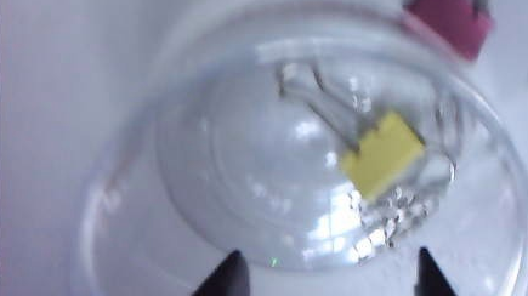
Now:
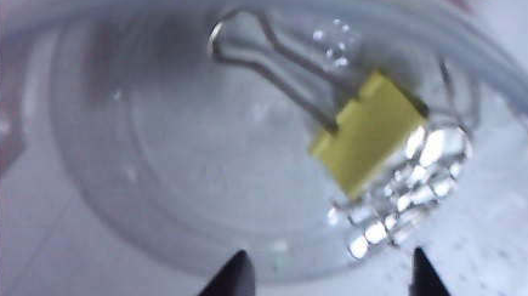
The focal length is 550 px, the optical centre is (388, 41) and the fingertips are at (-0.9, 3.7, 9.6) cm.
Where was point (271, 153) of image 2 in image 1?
[310, 166]
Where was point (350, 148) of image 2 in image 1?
[367, 165]
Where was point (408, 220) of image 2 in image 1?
[404, 228]
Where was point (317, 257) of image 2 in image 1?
[332, 252]
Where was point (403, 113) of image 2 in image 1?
[408, 142]
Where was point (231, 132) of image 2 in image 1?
[283, 149]
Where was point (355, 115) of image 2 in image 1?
[372, 140]
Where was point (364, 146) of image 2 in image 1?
[377, 164]
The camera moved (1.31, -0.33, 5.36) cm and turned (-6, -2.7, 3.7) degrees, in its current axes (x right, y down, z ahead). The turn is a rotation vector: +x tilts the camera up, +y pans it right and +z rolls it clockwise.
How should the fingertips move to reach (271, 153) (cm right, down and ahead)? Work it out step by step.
Match in image 1: (310, 166)
Lens distortion: small
Corrected for the turn = (310, 166) rotated by (6, 2.7, -3.7) degrees = (344, 110)
Shift in x = 344 - 271 = 73 px
Pixels from centre = 344 - 388 = -44 px
Depth = (focal length * move right - pixels from centre * move ahead) / shift = (550 * 1.31 - (-44) * 5.36) / 73 = (720.5 - (-235.84)) / 73 = 956.34 / 73 = 13.1 cm
Right of the camera = (x - centre x) * depth / focal length = (271 - 388) * 13.1 / 550 = -2.8 cm
Down from the camera = (y - centre y) * depth / focal length = (153 - 41) * 13.1 / 550 = 2.7 cm
From the fingertips = (right, down, depth) - fingertips = (-2.8, 2.7, 13.1) - (-0.9, 3.7, 9.6) = (-1.9, -1.0, 3.5) cm
Between the fingers? no
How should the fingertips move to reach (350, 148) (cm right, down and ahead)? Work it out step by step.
Match in image 1: (367, 165)
Lens distortion: small
Corrected for the turn = (367, 165) rotated by (6, 2.7, -3.7) degrees = (399, 106)
Shift in x = 399 - 350 = 49 px
Pixels from centre = 399 - 388 = 11 px
Depth = (focal length * move right - pixels from centre * move ahead) / shift = (550 * 1.31 - 11 * 5.36) / 49 = (720.5 - 58.96) / 49 = 661.54 / 49 = 13.5 cm
Right of the camera = (x - centre x) * depth / focal length = (350 - 388) * 13.5 / 550 = -0.9 cm
Down from the camera = (y - centre y) * depth / focal length = (148 - 41) * 13.5 / 550 = 2.6 cm
From the fingertips = (right, down, depth) - fingertips = (-0.9, 2.6, 13.5) - (-0.9, 3.7, 9.6) = (0.0, -1.1, 3.9) cm
Between the fingers? no
